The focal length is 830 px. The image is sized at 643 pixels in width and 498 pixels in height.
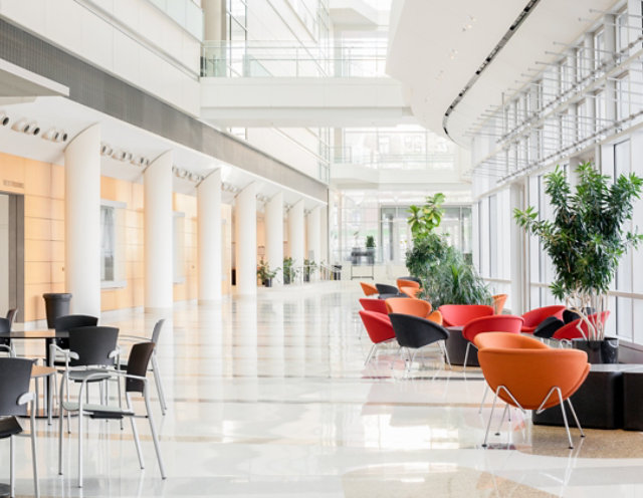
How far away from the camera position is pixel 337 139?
44.4 m

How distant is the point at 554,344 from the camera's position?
449 inches

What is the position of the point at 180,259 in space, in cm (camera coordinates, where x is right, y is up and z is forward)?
(-398, -30, 2356)

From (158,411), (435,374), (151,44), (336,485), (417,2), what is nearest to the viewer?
(336,485)

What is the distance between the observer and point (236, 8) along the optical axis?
2305 centimetres

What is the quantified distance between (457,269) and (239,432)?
7.83m

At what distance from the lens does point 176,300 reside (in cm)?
2320

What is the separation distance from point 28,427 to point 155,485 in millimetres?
1999

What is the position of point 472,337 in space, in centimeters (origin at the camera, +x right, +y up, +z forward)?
(169, -99, 934)

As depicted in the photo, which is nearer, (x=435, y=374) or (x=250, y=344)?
(x=435, y=374)

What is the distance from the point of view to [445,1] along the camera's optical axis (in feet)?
36.7

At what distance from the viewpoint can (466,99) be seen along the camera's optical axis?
1639cm

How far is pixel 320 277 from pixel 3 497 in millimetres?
36544

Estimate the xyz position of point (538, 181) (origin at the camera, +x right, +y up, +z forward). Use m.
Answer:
(3.69, 1.16, 14.23)

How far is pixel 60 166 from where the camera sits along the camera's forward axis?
16.7 metres

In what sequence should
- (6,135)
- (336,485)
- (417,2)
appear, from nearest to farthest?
(336,485) → (417,2) → (6,135)

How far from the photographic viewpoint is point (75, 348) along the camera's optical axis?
21.6ft

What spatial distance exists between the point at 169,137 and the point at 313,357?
335 inches

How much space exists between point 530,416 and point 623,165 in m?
4.31

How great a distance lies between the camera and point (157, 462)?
5340mm

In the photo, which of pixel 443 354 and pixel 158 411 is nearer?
pixel 158 411

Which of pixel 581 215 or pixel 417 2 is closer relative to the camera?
pixel 581 215

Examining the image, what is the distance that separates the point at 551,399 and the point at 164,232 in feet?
47.1
